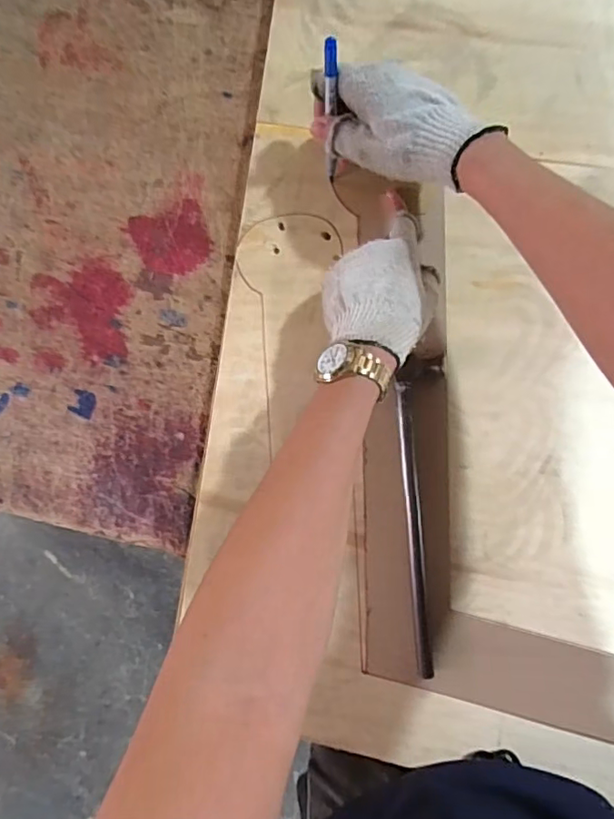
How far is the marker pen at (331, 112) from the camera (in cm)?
45.0
